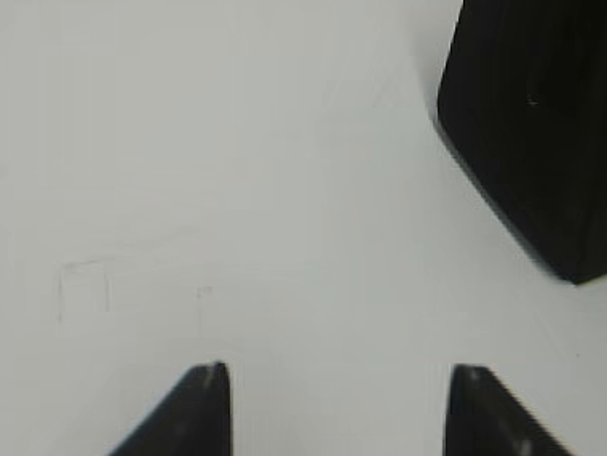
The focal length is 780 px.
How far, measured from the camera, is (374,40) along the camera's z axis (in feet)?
1.944

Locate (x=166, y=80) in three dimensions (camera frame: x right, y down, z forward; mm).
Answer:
(-102, -110, 587)

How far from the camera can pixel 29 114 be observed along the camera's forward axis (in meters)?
0.577

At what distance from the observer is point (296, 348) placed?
0.420 metres

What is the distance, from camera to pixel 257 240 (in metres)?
0.473

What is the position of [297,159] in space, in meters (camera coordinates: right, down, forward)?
(-0.004, -0.045, 0.516)

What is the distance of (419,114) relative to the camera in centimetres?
53.3

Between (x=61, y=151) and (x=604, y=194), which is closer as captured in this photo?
(x=604, y=194)

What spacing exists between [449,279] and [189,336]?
148 millimetres

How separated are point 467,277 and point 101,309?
0.208m

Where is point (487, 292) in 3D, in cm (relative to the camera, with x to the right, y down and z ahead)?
(10.2, 3.5, 43.0)

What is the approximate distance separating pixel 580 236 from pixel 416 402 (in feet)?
0.398

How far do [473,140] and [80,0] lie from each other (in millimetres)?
380

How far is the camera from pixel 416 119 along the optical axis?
529 millimetres

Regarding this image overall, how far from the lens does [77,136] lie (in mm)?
554

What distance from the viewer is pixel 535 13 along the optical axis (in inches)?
15.05

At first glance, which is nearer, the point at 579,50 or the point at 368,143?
the point at 579,50

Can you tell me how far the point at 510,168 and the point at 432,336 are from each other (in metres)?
0.109

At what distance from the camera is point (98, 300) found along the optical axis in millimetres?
456

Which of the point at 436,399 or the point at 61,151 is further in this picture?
the point at 61,151

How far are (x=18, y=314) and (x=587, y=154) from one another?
322mm
